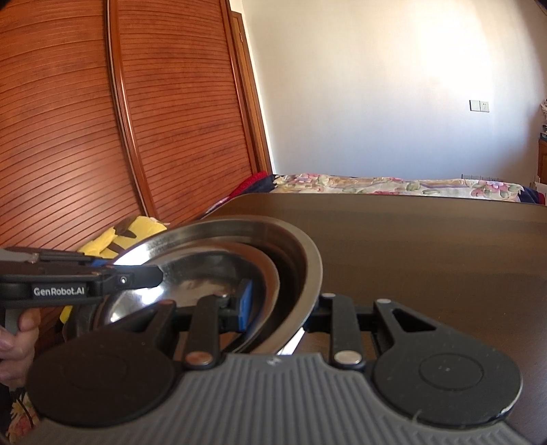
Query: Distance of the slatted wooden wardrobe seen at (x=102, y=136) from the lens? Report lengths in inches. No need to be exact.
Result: Approximately 27 in
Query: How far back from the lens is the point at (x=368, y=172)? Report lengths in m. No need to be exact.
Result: Approximately 1.95 m
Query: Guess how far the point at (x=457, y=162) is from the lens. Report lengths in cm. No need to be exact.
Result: Approximately 151 cm
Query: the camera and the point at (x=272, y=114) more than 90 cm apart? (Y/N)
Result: Y
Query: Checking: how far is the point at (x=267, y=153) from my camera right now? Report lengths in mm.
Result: Approximately 2261 mm
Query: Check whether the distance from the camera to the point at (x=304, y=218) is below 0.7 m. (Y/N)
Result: Y
